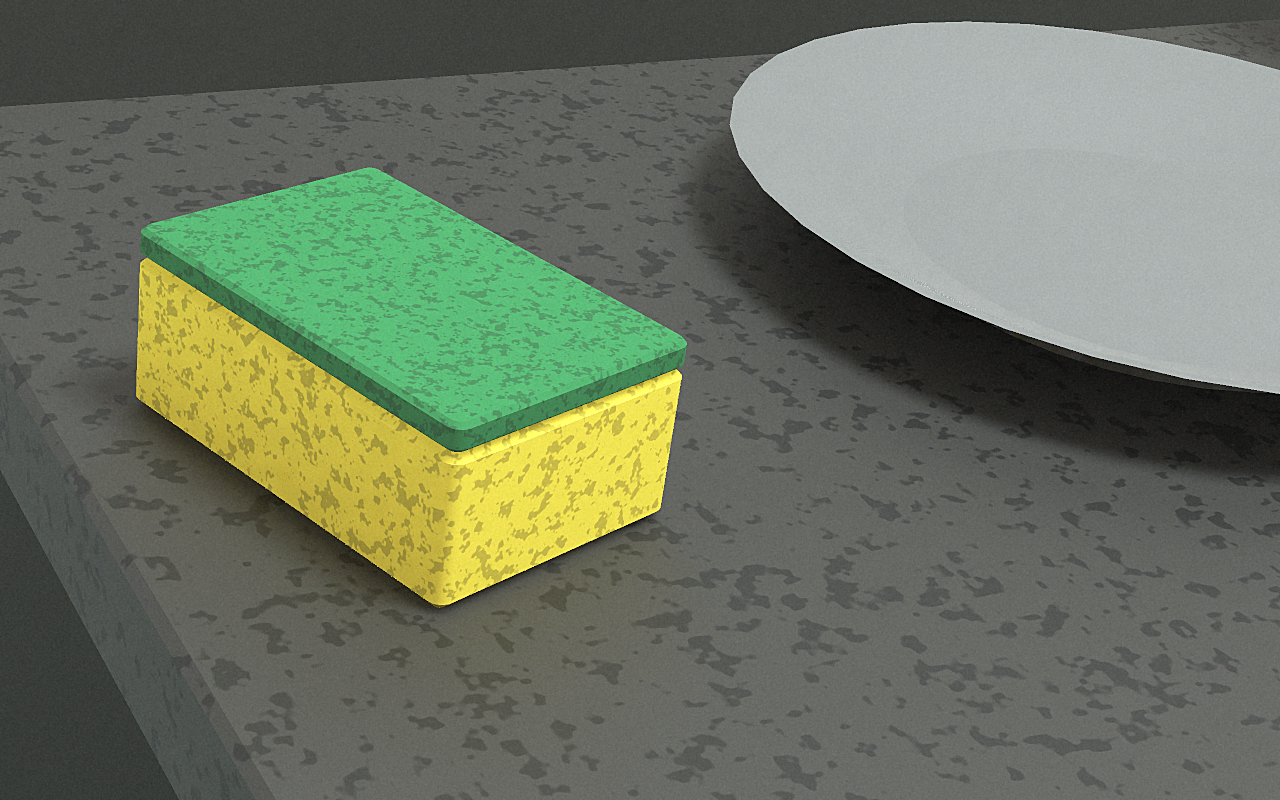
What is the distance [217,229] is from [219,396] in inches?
1.31

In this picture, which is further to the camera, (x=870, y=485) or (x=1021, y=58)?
(x=1021, y=58)

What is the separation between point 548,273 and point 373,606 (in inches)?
3.07

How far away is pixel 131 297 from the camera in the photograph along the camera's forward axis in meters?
0.49

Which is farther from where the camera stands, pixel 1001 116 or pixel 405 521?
pixel 1001 116

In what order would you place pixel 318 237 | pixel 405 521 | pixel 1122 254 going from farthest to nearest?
pixel 1122 254, pixel 318 237, pixel 405 521

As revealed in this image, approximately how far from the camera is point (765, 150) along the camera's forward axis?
1.831ft

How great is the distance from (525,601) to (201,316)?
0.272ft

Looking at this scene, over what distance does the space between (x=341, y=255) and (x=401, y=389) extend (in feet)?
0.17

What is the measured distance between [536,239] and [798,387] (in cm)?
8.5

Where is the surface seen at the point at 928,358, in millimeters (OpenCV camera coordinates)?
(66, -10, 516)

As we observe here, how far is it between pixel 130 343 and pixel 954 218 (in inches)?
8.63

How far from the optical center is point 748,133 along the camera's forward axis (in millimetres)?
562

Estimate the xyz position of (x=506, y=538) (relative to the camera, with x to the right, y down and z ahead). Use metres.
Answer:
(-0.024, 0.025, 0.405)

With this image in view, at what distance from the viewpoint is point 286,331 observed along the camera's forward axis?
0.41 meters

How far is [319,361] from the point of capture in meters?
0.40

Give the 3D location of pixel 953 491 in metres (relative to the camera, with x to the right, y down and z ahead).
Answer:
(0.065, 0.019, 0.464)

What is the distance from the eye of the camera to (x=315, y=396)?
40.7 centimetres

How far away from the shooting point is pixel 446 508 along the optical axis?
39.0 centimetres

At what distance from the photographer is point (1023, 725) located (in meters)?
0.40

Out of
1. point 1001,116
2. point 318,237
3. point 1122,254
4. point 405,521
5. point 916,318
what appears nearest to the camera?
point 405,521

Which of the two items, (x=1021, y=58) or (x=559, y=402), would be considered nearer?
(x=559, y=402)

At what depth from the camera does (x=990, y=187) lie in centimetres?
60.2
